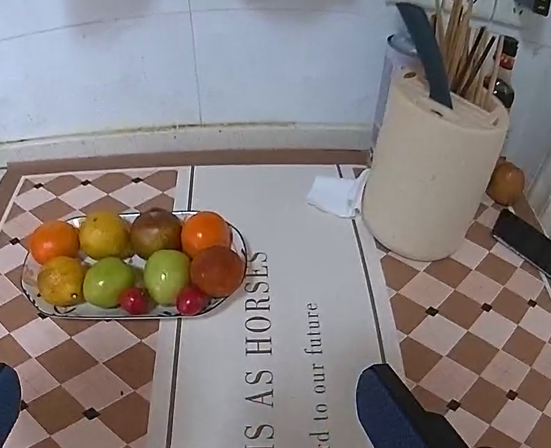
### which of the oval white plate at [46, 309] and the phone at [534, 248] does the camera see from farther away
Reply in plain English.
It's the phone.

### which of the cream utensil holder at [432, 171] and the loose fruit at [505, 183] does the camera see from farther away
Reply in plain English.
It's the loose fruit.

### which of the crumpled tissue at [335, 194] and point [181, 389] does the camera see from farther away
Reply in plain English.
It's the crumpled tissue at [335, 194].

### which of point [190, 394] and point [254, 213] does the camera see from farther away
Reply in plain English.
It's point [254, 213].

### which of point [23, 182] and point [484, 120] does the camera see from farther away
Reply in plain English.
It's point [23, 182].

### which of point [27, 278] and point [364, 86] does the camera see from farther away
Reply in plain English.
It's point [364, 86].

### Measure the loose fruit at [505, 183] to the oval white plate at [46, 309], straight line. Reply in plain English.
Just about 65.8 centimeters.

